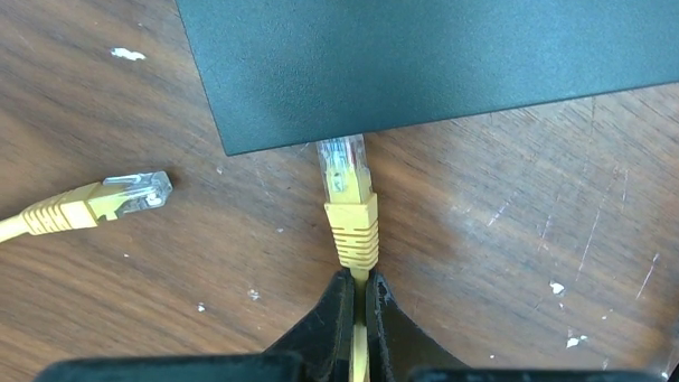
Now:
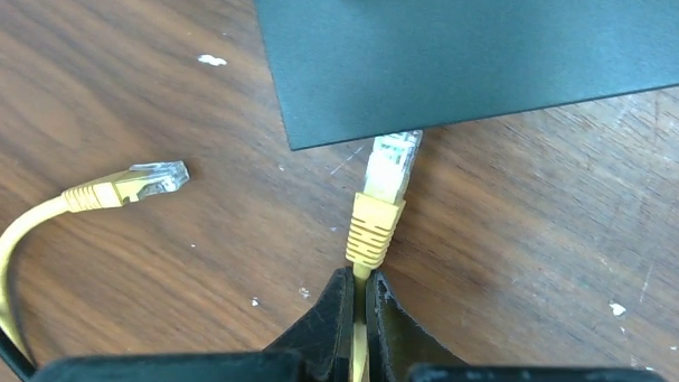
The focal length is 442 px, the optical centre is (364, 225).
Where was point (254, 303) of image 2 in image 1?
[200, 308]
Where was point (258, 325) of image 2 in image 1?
[207, 329]
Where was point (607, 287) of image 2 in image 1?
[548, 269]
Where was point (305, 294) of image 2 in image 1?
[255, 295]
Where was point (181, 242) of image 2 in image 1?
[112, 252]
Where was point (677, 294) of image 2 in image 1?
[608, 270]
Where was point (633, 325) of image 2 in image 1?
[570, 301]
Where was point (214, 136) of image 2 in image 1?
[138, 138]
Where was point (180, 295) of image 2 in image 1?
[116, 306]
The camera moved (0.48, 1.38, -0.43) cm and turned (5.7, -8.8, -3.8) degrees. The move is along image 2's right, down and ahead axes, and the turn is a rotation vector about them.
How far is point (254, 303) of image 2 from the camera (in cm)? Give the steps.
In image 1: (200, 308)
Lens distortion: small
Without the rotation = (200, 308) rotated by (-5.7, 8.8, 3.8) degrees = (265, 341)
Parallax in y = 341 - 303 = 38 px
Pixels from centre = 341 - 225 = 116 px
Depth = (focal length * move down - pixels from centre * move ahead) / parallax = (442 * 1.38 - 116 * (-0.43)) / 38 = (609.96 - (-49.88)) / 38 = 659.84 / 38 = 17.4 cm
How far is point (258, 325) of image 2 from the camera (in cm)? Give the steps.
In image 1: (207, 329)
Lens distortion: small
Without the rotation = (207, 329) rotated by (-5.7, 8.8, 3.8) degrees = (269, 363)
Parallax in y = 363 - 325 = 38 px
Pixels from centre = 363 - 225 = 138 px
Depth = (focal length * move down - pixels from centre * move ahead) / parallax = (442 * 1.38 - 138 * (-0.43)) / 38 = (609.96 - (-59.34)) / 38 = 669.3 / 38 = 17.6 cm
